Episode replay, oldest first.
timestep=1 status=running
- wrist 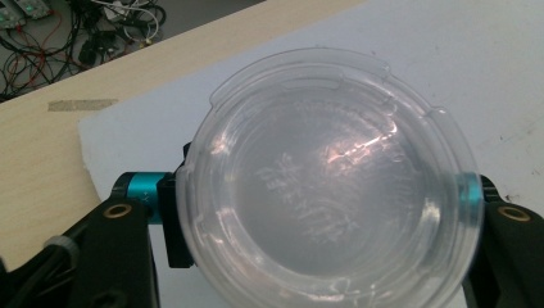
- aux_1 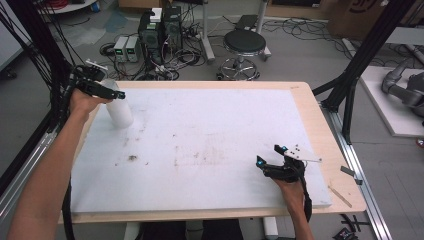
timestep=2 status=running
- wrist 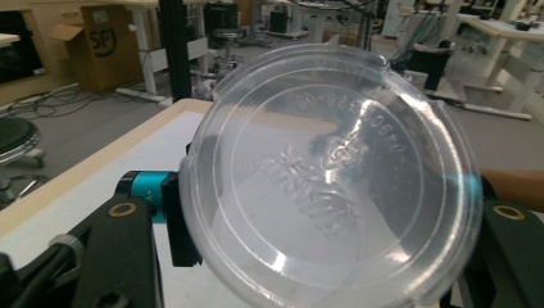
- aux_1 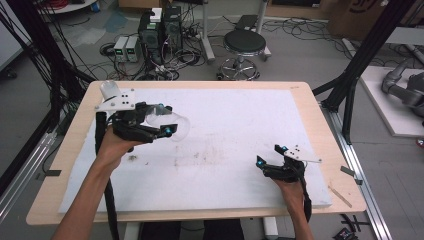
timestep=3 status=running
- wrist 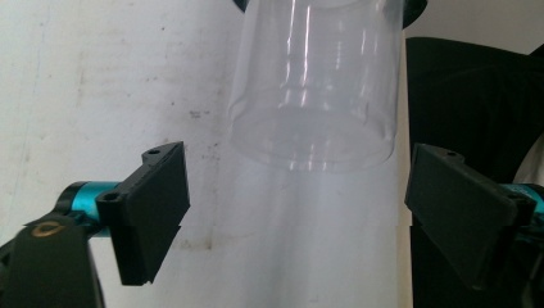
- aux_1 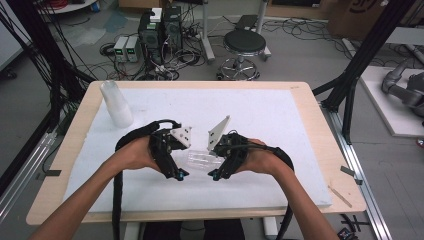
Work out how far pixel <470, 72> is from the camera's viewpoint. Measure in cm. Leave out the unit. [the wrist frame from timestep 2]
327.1
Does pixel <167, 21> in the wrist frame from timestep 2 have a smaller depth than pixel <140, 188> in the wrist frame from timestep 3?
No.
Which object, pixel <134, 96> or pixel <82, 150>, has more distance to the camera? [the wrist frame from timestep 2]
pixel <134, 96>
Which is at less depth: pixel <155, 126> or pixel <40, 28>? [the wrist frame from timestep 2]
pixel <155, 126>
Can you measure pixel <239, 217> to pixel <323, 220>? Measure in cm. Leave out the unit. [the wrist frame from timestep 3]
6.4
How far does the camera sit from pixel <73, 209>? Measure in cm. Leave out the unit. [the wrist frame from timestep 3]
8.1
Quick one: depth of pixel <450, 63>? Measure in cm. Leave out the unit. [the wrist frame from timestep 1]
28.5
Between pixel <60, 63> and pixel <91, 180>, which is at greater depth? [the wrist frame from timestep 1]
pixel <60, 63>
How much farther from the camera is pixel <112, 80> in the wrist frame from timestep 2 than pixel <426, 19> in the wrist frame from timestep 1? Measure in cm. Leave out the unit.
195.5
